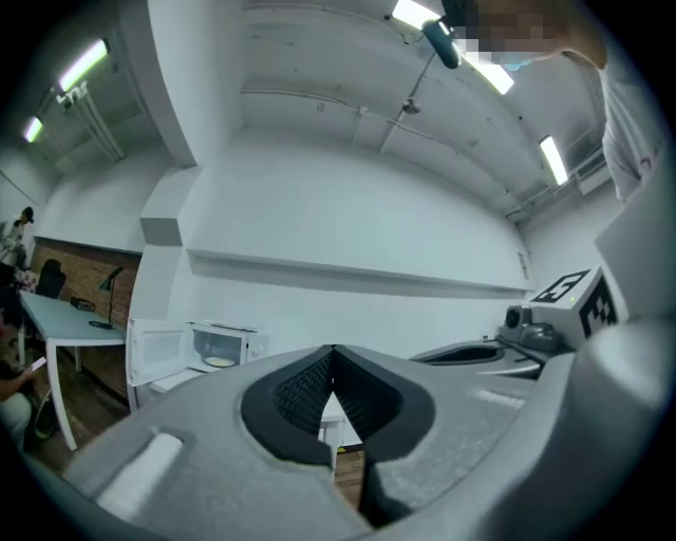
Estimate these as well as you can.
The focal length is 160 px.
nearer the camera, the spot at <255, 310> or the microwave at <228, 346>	The microwave at <228, 346>.
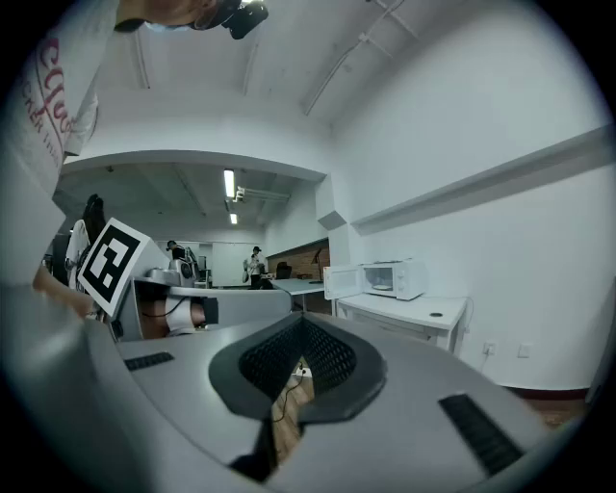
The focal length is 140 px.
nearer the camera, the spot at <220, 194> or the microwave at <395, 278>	The microwave at <395, 278>.
